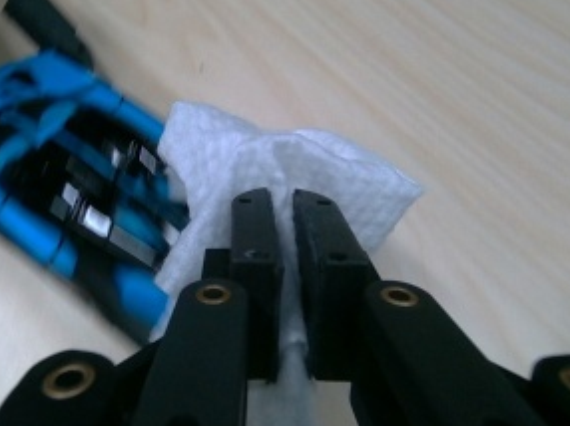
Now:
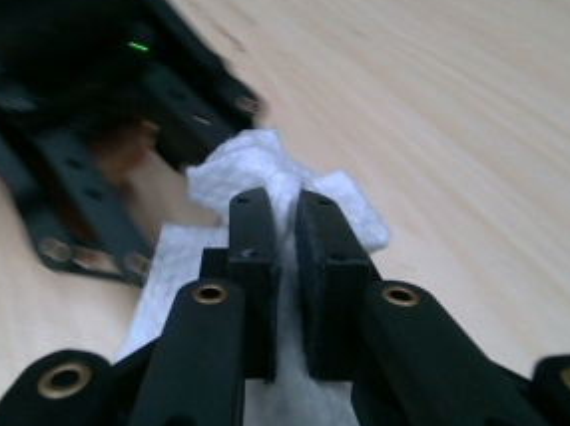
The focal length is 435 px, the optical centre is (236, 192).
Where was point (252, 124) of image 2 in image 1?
moved
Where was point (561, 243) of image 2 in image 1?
[336, 37]
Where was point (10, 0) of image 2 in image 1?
out of view
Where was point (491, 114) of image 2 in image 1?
out of view
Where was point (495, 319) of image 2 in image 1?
[268, 99]
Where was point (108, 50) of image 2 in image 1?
out of view
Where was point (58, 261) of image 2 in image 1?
moved
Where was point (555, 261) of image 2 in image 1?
[328, 51]
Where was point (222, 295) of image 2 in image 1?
on the gripper
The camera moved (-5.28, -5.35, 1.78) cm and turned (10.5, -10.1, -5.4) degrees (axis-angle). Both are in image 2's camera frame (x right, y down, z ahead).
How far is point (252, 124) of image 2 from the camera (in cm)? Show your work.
Match in image 1: it moved, so can't triangulate
Depth: about 14.6 cm
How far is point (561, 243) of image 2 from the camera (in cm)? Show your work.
Match in image 1: (336, 37)
Lens distortion: small
Without the rotation = (336, 37) rotated by (-10.5, 10.1, 5.4) degrees = (425, 130)
Shift in x = 425 - 561 = -136 px
Pixels from centre = 425 - 236 = 189 px
Depth = (focal length * move right - pixels from centre * move ahead) / shift = (435 * (-5.28) - 189 * 1.78) / (-136) = (-2296.8 - 336.42) / (-136) = -2633.22 / (-136) = 19.4 cm
